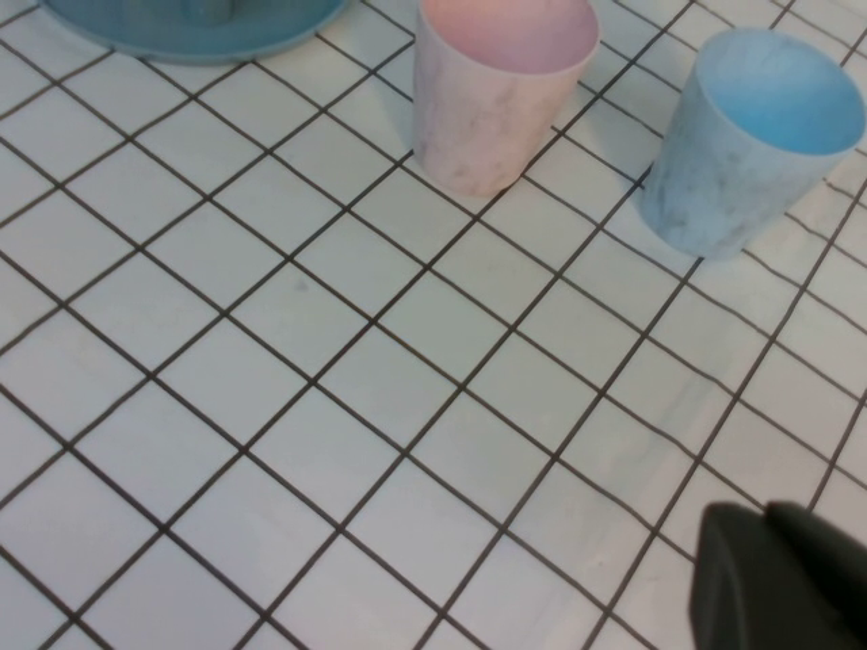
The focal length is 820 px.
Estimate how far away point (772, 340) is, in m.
0.39
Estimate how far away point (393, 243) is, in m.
0.38
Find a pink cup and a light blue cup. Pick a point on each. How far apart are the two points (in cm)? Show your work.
Pink cup: at (465, 71), depth ≈ 33.2 cm
Light blue cup: at (768, 114), depth ≈ 39.4 cm
Difference in the image plane ≈ 14.7 cm
Depth difference = 39.4 - 33.2 = 6.2 cm
Distance = sqrt(difference in the image plane^2 + depth difference^2) = sqrt(14.7^2 + 6.2^2) = 16.0 cm
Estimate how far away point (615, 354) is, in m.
0.37
